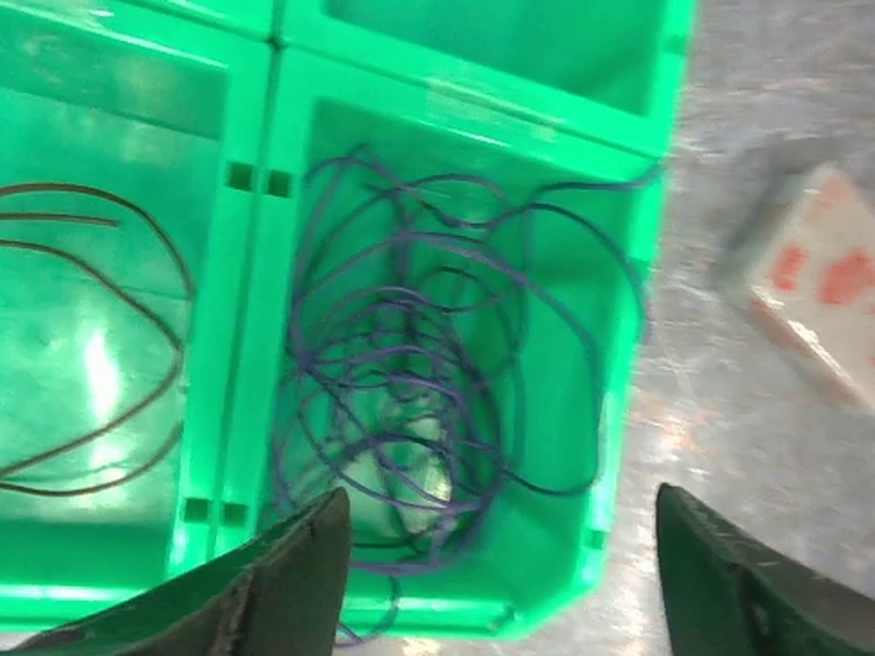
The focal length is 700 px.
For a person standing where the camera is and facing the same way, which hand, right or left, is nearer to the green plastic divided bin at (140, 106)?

left

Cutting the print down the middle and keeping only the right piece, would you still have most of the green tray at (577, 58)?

yes

